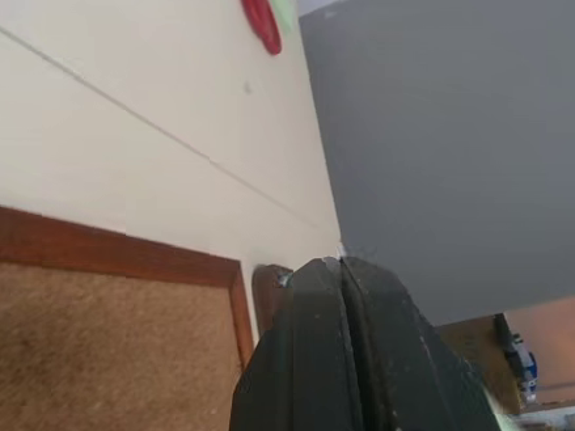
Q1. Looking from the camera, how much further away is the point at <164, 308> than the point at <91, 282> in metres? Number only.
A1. 0.039

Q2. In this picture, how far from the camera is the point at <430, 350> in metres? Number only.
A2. 0.067

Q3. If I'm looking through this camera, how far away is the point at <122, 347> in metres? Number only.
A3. 0.196

